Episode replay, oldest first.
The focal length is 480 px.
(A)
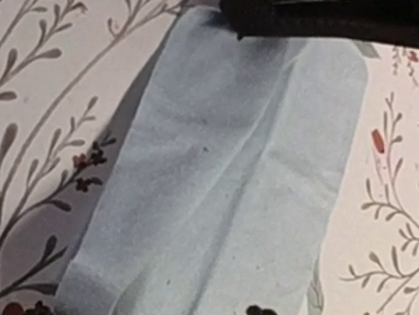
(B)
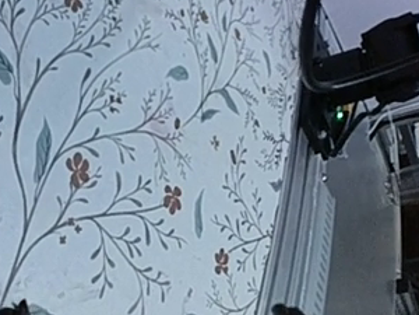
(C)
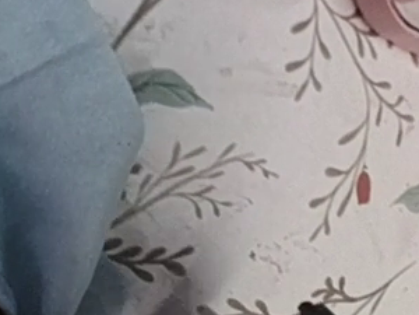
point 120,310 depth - 4.4 in.
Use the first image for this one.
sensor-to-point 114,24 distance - 5.2 in.
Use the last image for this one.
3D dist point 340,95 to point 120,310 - 3.4 in.
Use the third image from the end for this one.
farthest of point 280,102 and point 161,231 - Point 280,102.
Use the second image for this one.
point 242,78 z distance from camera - 15.3 in.
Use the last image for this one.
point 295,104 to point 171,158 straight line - 1.6 in.
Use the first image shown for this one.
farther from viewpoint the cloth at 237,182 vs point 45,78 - The cloth at 237,182.
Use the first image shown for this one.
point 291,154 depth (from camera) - 6.5 in.
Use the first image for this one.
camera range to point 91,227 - 4.6 in.
